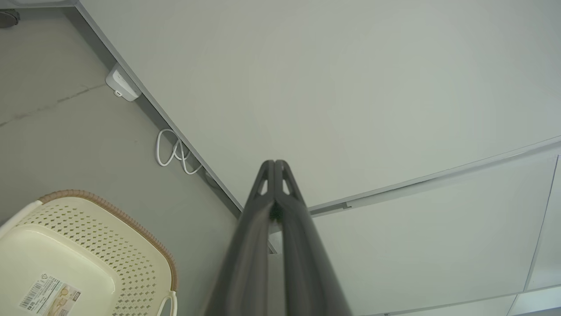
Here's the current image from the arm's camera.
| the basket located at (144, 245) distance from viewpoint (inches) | 16.5 |
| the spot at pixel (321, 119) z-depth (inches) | 26.5 |
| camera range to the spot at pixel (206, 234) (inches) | 30.9 |
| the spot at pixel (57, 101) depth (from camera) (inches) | 18.7 |
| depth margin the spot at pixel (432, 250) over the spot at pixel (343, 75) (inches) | 17.2 |
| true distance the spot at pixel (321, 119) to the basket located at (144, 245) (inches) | 21.9 |
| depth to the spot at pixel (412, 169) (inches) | 30.2 |
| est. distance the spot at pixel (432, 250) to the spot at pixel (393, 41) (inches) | 40.6 |
